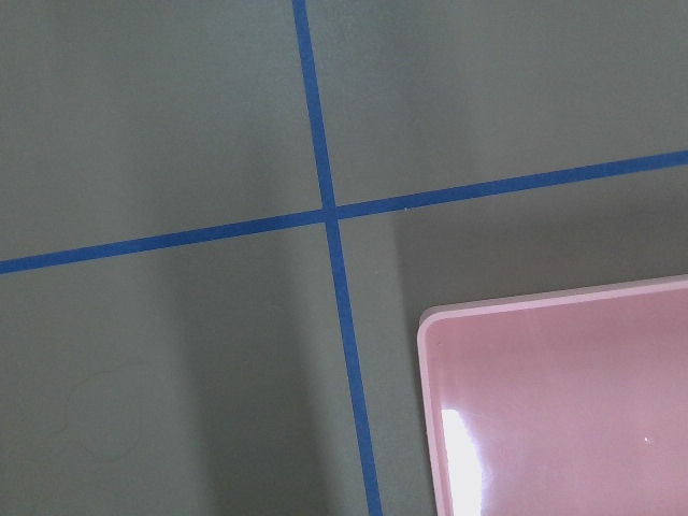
Please compute the straight-line distance between point (602, 264) and point (4, 48). Use centimetres. Leave out the unit.
Answer:
49.1
What's the z-distance of point (240, 448) from the camera? Use centimetres. Leave out the unit.
Answer:
38.4
How far into the scene is point (444, 357), counting from the camera? Use centimetres. Leave out the unit.
Answer:
37.3
Estimate the distance between the camera and point (602, 264). Use centimetres. Leave out the unit.
Answer:
36.8
Please report the distance between the lens and point (52, 23). Use centimetres. Leave out the unit.
Answer:
38.9
How far does the camera sit from point (203, 440)? Use centimetres. Leave out the unit.
Answer:
38.5
What's the depth of point (587, 148) in this frame? Use centimetres. Leave out the unit.
Answer:
36.8
